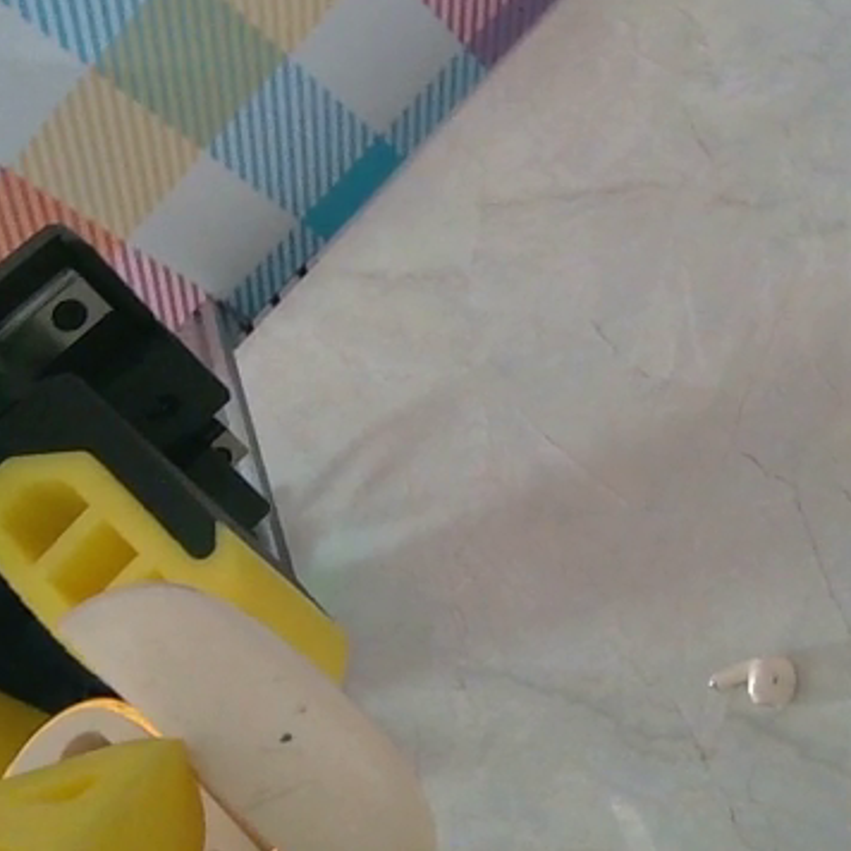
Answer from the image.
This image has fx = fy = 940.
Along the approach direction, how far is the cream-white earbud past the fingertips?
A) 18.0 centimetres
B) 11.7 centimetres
A) 18.0 centimetres
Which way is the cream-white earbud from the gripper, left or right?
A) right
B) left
A) right
